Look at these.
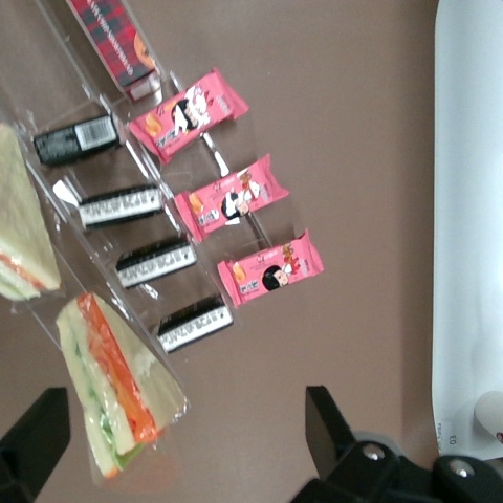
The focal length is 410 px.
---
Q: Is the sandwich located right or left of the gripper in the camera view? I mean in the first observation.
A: left
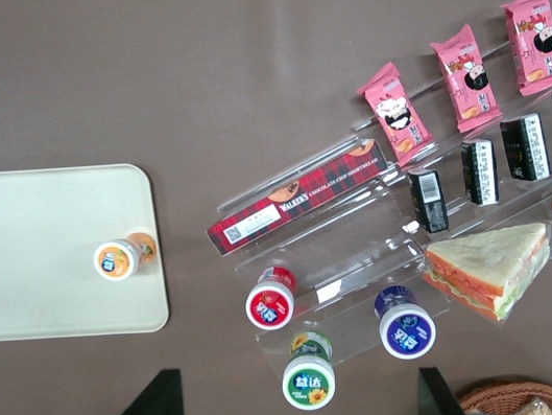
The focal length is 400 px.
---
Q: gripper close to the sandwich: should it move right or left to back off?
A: left
